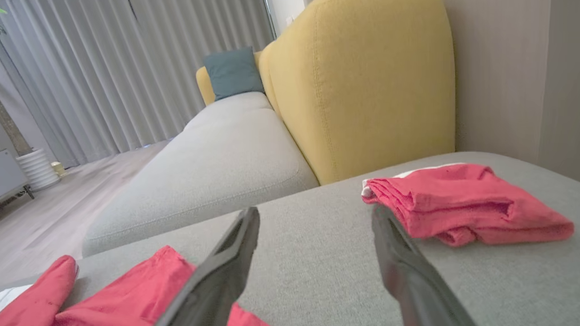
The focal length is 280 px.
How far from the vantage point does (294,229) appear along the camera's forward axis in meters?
0.352

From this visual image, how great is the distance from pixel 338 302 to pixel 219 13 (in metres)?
3.761

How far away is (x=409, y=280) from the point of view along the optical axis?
0.073m

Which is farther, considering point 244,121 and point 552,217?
point 244,121

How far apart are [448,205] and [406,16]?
407 mm

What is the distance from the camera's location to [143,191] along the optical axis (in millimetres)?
743

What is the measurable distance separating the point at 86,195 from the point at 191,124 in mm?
1239

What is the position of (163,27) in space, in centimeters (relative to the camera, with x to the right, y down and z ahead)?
(-140.6, -150.2, 338.5)

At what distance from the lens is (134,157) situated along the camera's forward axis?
10.631ft

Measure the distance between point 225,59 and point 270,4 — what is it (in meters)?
0.870

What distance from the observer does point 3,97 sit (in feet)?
10.052

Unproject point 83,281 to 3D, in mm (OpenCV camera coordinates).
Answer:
(-277, 159, 375)

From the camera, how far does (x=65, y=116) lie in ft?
11.519

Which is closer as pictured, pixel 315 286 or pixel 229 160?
pixel 315 286

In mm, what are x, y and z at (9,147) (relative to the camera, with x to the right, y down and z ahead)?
(-2798, -159, 2933)

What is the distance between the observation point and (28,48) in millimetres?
3254

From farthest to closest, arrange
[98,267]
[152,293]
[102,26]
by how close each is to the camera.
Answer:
[102,26], [98,267], [152,293]

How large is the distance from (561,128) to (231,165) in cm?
67.8

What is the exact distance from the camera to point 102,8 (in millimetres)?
3259

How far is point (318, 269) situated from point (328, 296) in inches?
1.45

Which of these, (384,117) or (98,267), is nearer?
(98,267)

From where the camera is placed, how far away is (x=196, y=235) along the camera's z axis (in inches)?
16.34

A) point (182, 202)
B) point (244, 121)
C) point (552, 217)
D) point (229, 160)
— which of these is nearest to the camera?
point (552, 217)
